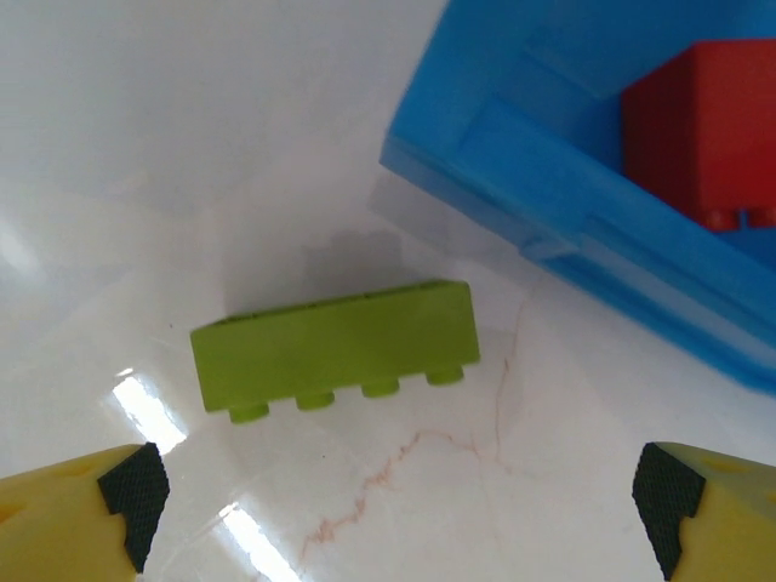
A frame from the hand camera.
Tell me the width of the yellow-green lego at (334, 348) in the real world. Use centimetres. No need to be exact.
Best guess: 2 centimetres.
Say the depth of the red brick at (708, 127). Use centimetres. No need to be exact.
Approximately 11 centimetres.
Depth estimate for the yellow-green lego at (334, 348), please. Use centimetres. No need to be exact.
About 11 centimetres.
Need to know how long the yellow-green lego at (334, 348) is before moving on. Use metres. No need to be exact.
Probably 0.06 metres.
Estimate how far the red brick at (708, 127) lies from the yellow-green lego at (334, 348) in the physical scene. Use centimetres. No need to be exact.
Looks like 10 centimetres.
